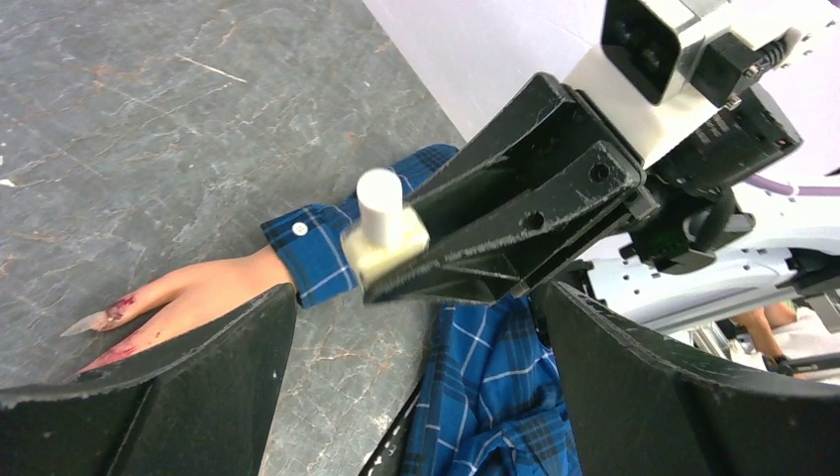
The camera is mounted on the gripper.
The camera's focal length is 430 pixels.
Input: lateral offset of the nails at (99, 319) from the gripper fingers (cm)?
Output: left: 20.7
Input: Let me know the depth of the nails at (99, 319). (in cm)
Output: 27.1
